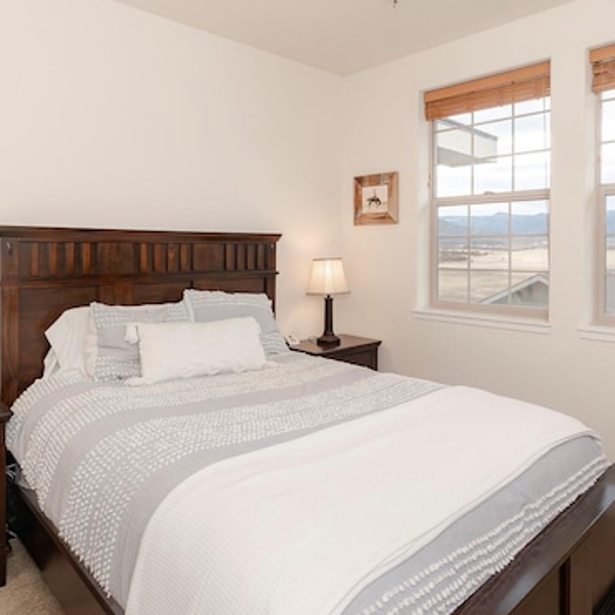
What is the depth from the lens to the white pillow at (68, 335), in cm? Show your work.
Opposite edges: (72, 308), (66, 373)
Real size across the line of sight ≈ 32.9 cm
Size in the image = √((72 - 66)² + (373 - 308)²) = 65 px
Focal length ≈ 530 px
Distance = focal length × real size / size in the image = 530 × 32.9 / 65 = 268.3 cm
